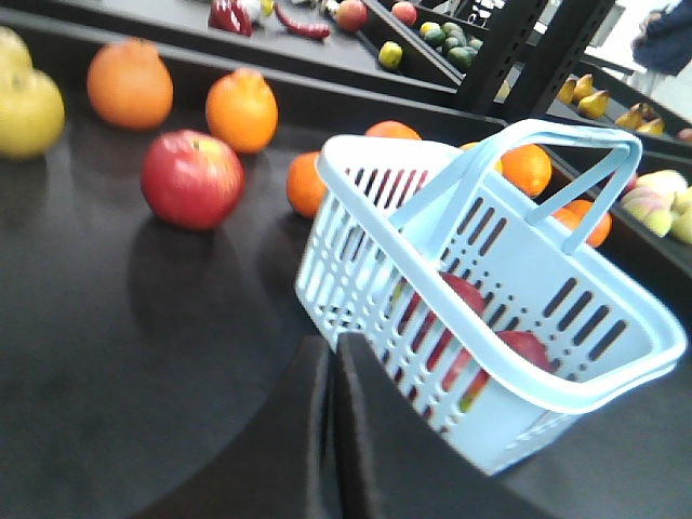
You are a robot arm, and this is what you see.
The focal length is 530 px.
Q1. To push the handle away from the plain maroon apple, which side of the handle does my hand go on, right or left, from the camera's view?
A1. Left.

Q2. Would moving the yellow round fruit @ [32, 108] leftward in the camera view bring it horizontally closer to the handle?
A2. No.

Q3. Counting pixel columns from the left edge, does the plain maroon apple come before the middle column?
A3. Yes.

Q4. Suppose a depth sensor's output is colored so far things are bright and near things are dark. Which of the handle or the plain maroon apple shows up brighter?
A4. The plain maroon apple.

